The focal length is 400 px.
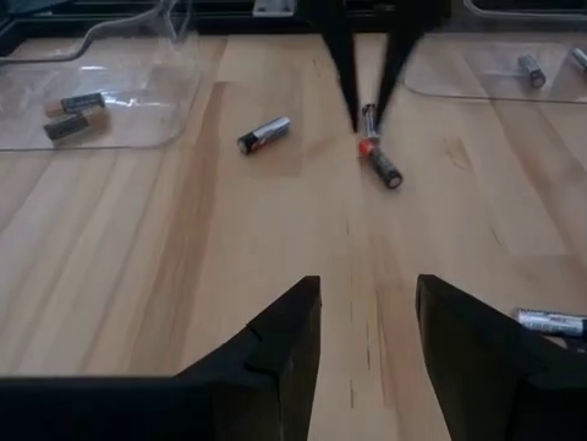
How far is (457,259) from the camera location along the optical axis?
9.85 inches

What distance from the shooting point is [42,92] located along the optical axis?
41.7 cm

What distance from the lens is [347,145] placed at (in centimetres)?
33.8

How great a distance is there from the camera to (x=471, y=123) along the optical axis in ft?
1.153

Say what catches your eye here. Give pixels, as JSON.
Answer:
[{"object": "small grey battery", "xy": [366, 123]}]

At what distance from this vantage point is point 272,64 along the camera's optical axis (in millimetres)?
441

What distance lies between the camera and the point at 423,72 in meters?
0.413

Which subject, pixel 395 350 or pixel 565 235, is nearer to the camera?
pixel 395 350

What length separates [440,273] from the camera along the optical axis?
244 millimetres

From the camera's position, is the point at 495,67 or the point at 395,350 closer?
the point at 395,350

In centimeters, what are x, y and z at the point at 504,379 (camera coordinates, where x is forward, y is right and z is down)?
(5.9, 3.3, 2.5)

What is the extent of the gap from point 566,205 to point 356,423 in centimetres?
22.3

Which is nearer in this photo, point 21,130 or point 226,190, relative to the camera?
point 226,190

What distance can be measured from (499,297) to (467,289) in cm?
1.9

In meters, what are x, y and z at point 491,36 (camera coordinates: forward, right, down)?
(0.465, 0.243, -0.227)

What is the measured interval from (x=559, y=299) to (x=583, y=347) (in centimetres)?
3.8

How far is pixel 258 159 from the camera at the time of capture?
33.1 centimetres

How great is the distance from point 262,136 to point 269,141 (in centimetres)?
1.2
